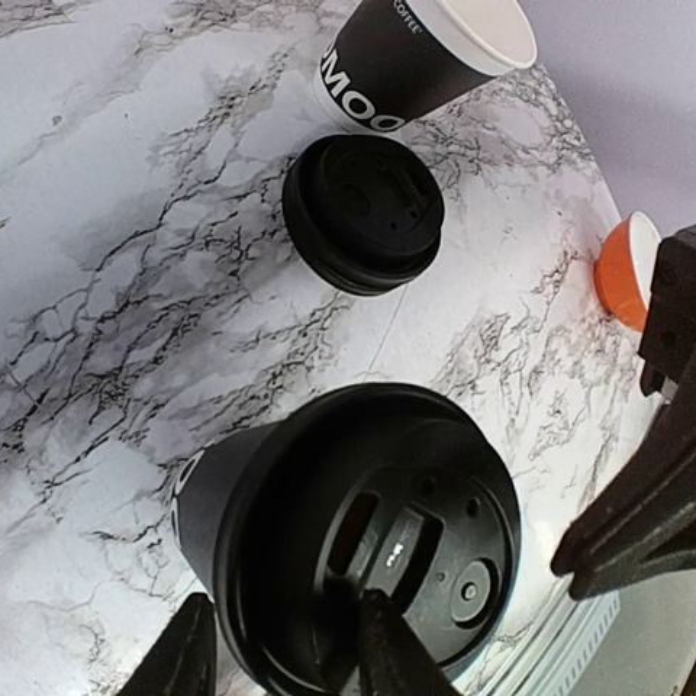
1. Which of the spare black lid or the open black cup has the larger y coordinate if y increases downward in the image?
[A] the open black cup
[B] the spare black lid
B
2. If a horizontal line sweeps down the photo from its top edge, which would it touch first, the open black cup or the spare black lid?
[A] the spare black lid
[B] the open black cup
B
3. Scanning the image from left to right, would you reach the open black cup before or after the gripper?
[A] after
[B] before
A
